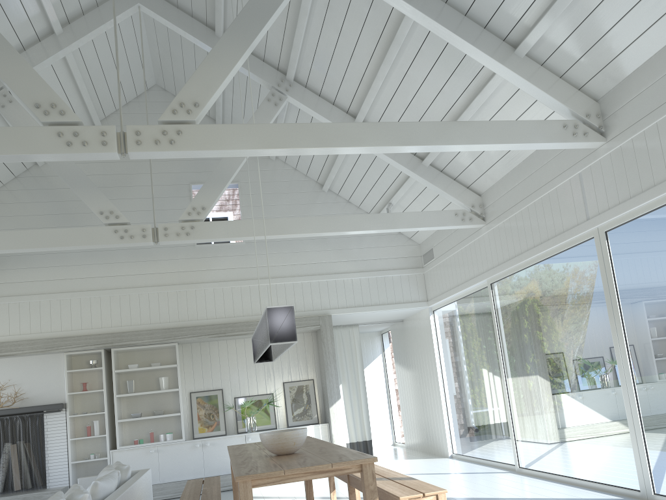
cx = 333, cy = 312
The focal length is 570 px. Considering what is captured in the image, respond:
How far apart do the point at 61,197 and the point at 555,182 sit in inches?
270

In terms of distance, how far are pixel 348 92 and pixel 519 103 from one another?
2.10m

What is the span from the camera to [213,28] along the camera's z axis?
6.97 metres

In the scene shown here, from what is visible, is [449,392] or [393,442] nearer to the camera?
[449,392]

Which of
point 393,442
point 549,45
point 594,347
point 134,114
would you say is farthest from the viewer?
point 393,442

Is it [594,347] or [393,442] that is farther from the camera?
[393,442]

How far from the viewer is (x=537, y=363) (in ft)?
21.0

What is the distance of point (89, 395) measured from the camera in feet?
27.9

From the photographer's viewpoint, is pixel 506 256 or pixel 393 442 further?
pixel 393 442

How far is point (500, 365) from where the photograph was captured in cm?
720

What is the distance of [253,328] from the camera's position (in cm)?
866

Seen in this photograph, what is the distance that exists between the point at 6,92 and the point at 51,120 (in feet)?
9.71

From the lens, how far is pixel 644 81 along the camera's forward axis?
451cm

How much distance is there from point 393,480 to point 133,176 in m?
6.49

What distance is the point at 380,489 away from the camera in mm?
4255

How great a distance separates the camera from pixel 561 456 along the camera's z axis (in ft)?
20.0

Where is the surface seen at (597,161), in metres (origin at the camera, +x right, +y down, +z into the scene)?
(2.37, -1.36, 5.13)

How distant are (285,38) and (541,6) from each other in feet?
9.80

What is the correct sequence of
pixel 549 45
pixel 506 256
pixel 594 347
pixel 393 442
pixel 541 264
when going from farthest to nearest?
pixel 393 442
pixel 506 256
pixel 541 264
pixel 594 347
pixel 549 45

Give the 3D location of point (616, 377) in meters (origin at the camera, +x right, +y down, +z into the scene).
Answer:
(2.55, 0.58, 5.16)

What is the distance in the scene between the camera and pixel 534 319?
6.38 m

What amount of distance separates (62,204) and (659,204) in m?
7.72

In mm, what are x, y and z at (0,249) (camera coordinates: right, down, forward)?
(-3516, -675, 6060)
